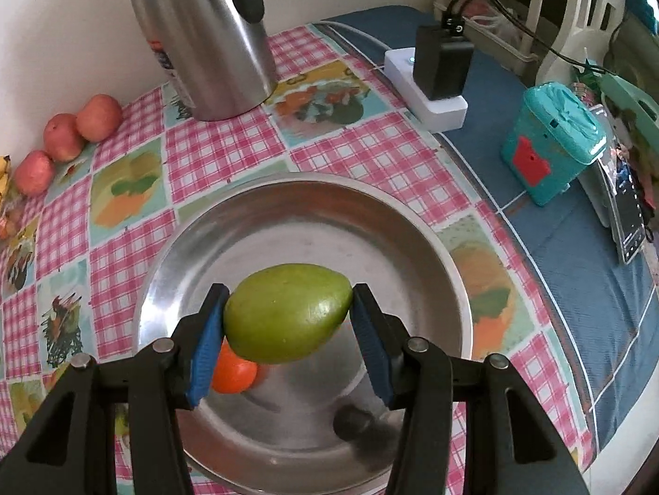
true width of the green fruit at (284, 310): 0.047 m
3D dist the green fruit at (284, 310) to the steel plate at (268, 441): 0.141 m
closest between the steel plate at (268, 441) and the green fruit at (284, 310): the green fruit
